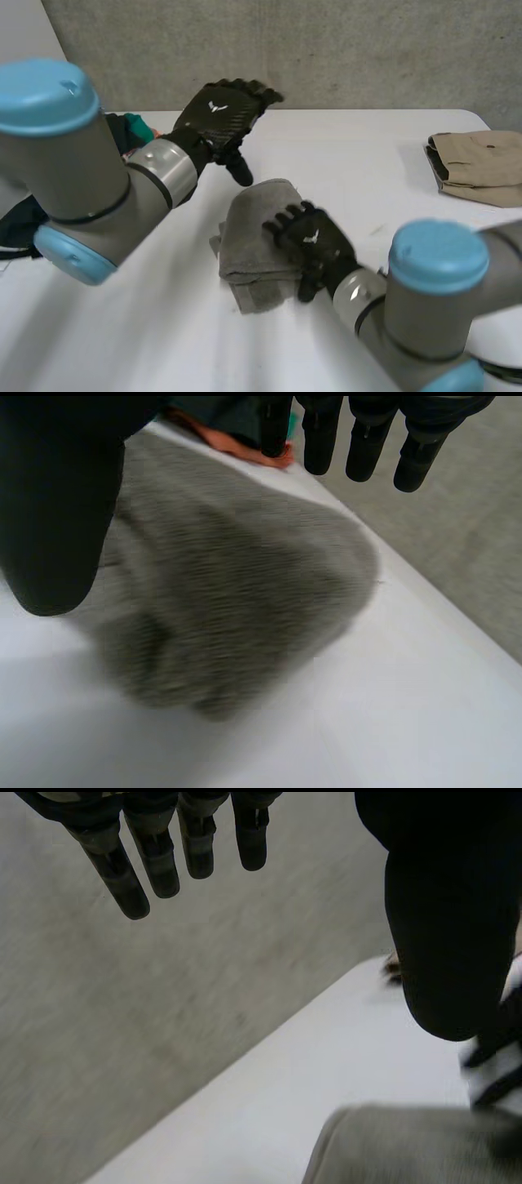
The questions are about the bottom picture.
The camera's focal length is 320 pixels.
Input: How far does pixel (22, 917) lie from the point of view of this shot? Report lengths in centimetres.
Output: 51.7 cm, roughly.
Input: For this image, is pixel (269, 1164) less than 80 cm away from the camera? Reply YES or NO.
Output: YES.
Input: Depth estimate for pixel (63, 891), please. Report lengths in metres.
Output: Roughly 0.552 m.
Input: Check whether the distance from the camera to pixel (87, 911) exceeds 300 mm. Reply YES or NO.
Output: YES.
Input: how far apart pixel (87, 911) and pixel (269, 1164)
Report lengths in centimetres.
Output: 51.3 cm or so.
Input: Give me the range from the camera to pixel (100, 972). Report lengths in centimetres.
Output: The camera is 57.5 cm from pixel (100, 972).
